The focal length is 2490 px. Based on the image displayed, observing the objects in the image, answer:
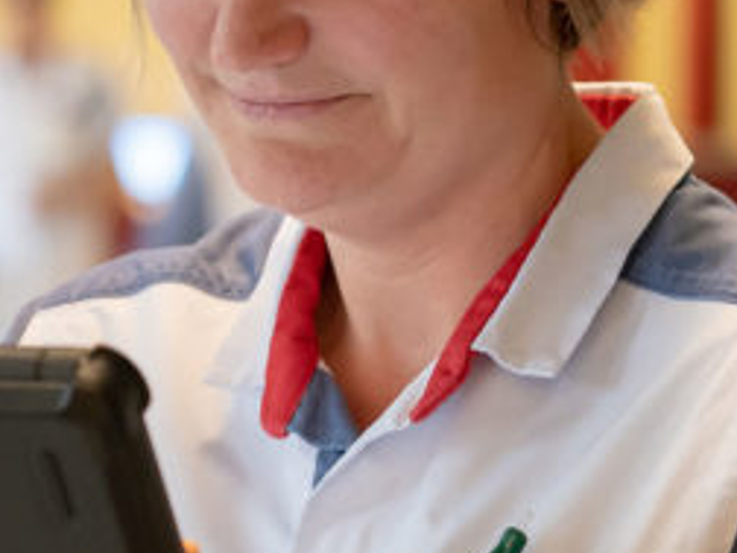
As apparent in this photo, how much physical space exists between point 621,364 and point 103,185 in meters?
6.21

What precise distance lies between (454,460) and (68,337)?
24 centimetres

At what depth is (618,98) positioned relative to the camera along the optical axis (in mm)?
1123

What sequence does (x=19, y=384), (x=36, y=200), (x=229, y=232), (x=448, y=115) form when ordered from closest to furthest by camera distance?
(x=19, y=384) → (x=448, y=115) → (x=229, y=232) → (x=36, y=200)

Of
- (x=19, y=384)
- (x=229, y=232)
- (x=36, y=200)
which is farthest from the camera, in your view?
(x=36, y=200)

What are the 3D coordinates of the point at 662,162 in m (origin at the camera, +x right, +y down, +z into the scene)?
(0.12, -0.05, 1.05)

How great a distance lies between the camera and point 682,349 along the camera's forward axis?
99cm

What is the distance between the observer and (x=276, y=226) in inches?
47.1

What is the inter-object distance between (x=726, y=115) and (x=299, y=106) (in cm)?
1038

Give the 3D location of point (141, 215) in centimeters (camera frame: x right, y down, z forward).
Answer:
(-77, -21, 846)

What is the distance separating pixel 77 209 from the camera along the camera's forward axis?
23.3 ft

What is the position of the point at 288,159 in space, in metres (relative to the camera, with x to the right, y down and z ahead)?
(-0.03, -0.05, 0.98)

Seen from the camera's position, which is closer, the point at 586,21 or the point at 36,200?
the point at 586,21

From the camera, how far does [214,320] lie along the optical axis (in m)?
1.16

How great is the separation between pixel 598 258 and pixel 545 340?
1.6 inches

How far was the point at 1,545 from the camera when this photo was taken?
0.84m

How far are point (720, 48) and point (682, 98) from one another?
28 cm

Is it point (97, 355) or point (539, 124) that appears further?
point (539, 124)

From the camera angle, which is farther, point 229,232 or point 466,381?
point 229,232

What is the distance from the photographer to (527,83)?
40.1 inches

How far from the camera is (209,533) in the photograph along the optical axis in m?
1.11

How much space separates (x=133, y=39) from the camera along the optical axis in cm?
116

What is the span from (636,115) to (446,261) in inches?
4.0
